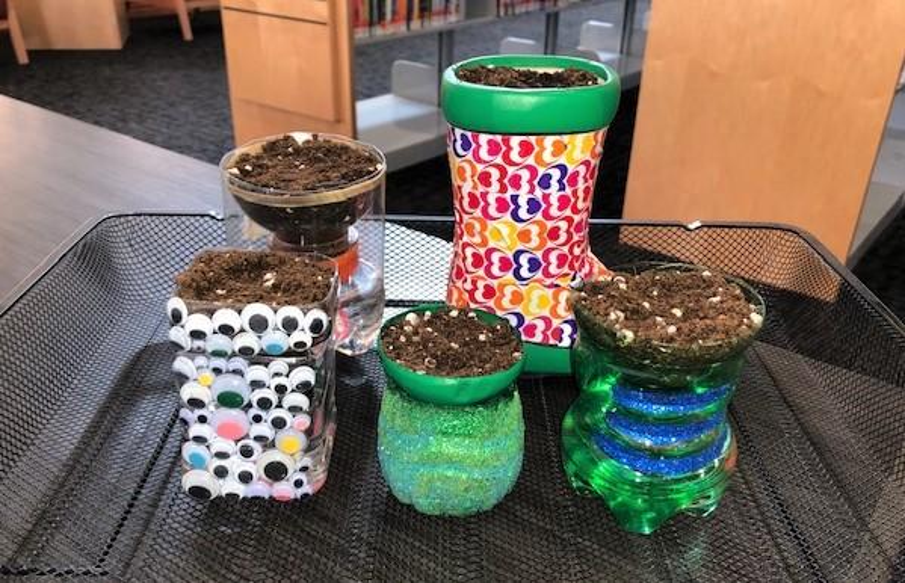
Looking at this photo, is the plastic bottle planter at 525,197 or the surface at 790,246 farther from where the picture was taken? The surface at 790,246
Looking at this photo, is the bottle covered in googly eyes at 253,384 or the surface at 85,266 farther from where the picture was taken? The surface at 85,266
Calculate the distance from the plastic bottle planter at 525,197 to the green glitter cup planter at 653,422. 116mm
The green glitter cup planter at 653,422 is how far from the camera? 503mm
What depth would a depth sensor at the camera report for the surface at 114,397? 579mm
